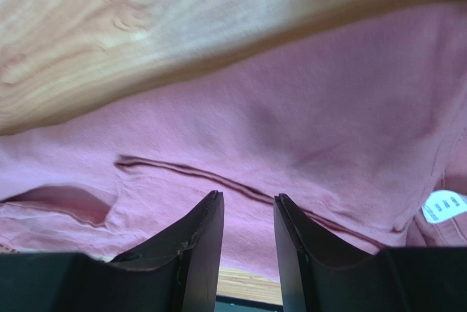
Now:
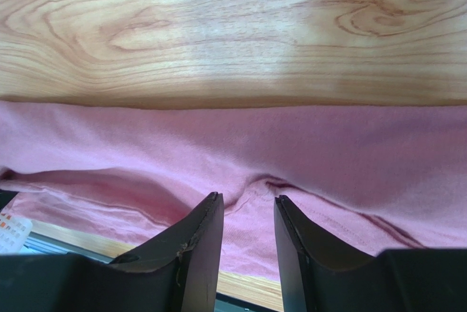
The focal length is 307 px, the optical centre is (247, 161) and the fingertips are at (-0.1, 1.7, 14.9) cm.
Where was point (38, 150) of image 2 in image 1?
out of view
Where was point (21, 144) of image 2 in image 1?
out of view
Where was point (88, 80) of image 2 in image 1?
[5, 116]
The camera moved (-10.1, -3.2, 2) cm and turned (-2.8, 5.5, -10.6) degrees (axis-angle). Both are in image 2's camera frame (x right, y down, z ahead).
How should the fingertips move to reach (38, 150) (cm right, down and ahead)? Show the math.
Match in image 1: out of view, so can't triangulate
Estimated depth: about 25.5 cm
Right of the camera: about -17.6 cm
Down from the camera: about -0.9 cm
Offset = (right, down, depth) - fingertips = (-17.6, -0.9, 25.5) - (-0.1, 1.7, 14.9) = (-17.5, -2.6, 10.6) cm
Would closing now pinch that exact spot? no
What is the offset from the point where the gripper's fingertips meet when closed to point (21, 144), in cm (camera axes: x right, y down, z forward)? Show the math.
Match in image 1: out of view, so can't triangulate
Estimated depth: about 26.3 cm
Right of the camera: about -19.7 cm
Down from the camera: about -1.5 cm
Offset = (right, down, depth) - fingertips = (-19.7, -1.5, 26.3) - (-0.1, 1.7, 14.9) = (-19.6, -3.2, 11.4) cm
Would closing now pinch that exact spot? no
